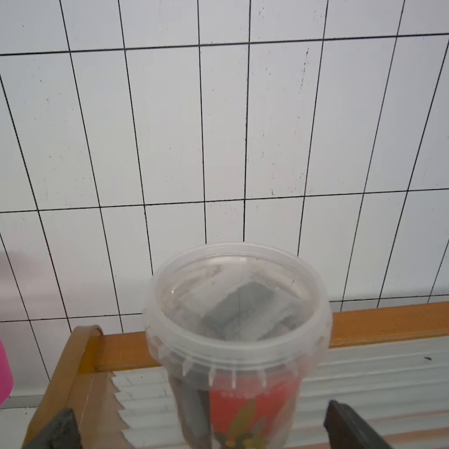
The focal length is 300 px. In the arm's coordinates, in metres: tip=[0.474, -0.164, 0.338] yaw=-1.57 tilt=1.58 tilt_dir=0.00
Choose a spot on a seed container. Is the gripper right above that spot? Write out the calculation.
Seed container: at (238, 349)
Spot straight below the gripper: (197, 417)
Gap right in the picture ≈ 0.013 m
Gap up in the picture ≈ 0.005 m
Picture right, in the arm's axes = (cos(yaw), sin(yaw)) = (cos(-1.57), sin(-1.57)) = (0.001, -1.000)
Picture up, in the arm's axes = (-sin(yaw), cos(yaw)) = (1.000, 0.001)
Move = gap right × picture right + gap up × picture up = 0.013 × (0.001, -1.000) + 0.005 × (1.000, 0.001) = (0.005, -0.013) m
Target = tip + move = (0.474, -0.164) + (0.005, -0.013) = (0.479, -0.177) m
Distance to move = √(0.005² + (-0.013)²) = 0.014 m
Lined up (within 0.02 m)? 0.014 < 0.02, so yes
